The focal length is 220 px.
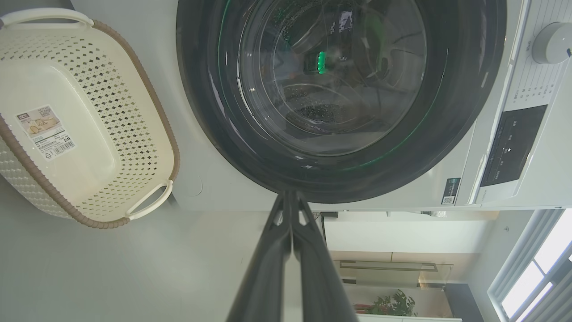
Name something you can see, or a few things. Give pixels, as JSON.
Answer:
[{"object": "door", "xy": [339, 89]}]

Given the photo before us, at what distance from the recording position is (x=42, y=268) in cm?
35.1
